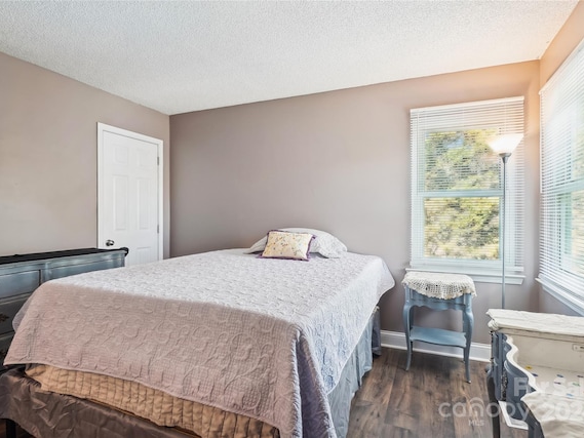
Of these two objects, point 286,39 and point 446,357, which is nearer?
point 286,39

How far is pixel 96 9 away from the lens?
6.34 ft

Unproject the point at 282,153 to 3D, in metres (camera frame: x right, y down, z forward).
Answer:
(-0.10, -0.73, 3.40)

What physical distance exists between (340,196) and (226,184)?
1.42 meters

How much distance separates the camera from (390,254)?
295cm

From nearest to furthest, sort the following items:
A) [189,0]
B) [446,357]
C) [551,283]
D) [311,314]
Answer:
[311,314]
[189,0]
[551,283]
[446,357]

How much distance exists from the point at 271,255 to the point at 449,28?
217cm

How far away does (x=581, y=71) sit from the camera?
179 centimetres

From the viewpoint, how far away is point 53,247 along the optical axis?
277 cm

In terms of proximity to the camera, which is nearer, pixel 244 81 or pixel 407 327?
pixel 407 327

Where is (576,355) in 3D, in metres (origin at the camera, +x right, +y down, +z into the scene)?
(1.02, 0.49, 1.11)

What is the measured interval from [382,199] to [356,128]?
2.47ft

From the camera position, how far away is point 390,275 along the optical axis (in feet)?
9.46

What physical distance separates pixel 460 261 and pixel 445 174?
30.7 inches

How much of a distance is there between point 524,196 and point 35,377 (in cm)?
350

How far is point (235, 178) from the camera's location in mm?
3653

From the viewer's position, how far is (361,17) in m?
1.99

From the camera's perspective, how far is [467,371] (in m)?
2.28

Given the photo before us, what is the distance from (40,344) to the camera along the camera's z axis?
1514mm

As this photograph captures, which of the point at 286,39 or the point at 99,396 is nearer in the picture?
the point at 99,396

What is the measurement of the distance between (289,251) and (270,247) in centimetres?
21

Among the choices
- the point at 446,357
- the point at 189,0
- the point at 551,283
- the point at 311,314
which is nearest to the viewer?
the point at 311,314

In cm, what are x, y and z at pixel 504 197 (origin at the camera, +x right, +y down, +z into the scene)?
(176, -18, 255)
